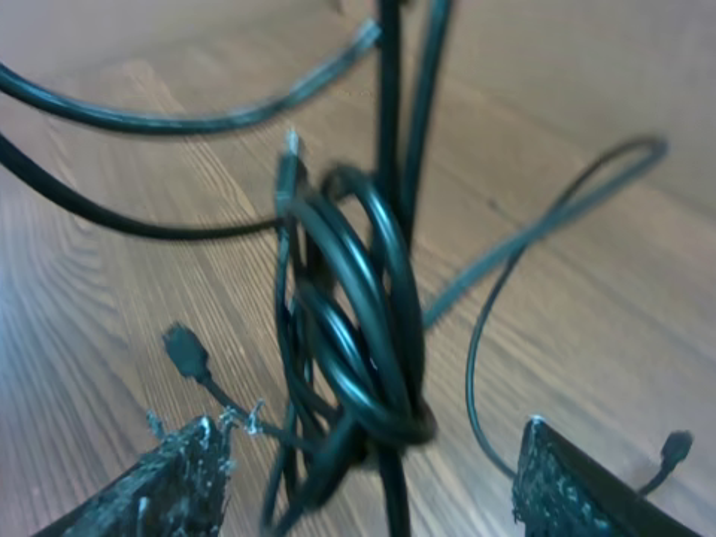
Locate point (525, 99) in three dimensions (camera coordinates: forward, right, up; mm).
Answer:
(628, 222, 224)

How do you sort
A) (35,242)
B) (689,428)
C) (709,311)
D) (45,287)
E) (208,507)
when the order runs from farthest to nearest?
(35,242)
(45,287)
(709,311)
(689,428)
(208,507)

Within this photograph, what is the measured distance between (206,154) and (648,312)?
523mm

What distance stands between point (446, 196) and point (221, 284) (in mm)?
250

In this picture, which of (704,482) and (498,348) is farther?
(498,348)

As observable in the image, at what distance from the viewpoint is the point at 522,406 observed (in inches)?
13.56

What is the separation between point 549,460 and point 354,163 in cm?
52.8

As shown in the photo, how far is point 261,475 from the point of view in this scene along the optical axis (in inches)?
12.93

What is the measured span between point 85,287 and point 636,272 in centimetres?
51.1

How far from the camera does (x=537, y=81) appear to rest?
1.968 ft

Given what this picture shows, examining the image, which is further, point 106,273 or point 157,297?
point 106,273

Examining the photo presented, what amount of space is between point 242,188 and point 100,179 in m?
0.19

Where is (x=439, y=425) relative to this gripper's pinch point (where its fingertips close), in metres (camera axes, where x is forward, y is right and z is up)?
(0.246, 0.053, -0.077)

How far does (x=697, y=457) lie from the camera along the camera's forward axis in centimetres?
30.7

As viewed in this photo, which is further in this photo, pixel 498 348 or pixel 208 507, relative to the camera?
pixel 498 348

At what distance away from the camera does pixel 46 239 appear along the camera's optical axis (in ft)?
1.73

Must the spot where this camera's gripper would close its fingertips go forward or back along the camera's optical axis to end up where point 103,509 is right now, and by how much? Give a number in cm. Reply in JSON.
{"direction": "back", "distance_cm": 3.3}

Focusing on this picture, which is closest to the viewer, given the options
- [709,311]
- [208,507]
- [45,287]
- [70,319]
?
[208,507]

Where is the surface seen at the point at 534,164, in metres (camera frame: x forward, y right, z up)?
(0.548, 0.204, 0.120)

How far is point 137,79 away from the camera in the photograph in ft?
2.64

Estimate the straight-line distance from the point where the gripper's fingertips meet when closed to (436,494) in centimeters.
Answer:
24.5

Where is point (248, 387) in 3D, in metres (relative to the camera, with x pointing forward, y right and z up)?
(0.377, -0.084, -0.091)

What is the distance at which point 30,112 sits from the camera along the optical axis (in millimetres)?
750

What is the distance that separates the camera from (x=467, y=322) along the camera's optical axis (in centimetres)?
40.1

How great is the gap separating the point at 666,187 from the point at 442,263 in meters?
0.27

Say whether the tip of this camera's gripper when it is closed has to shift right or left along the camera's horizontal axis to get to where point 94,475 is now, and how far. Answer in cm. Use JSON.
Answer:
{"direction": "left", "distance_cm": 18.5}

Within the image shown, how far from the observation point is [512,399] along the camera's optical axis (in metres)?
0.35
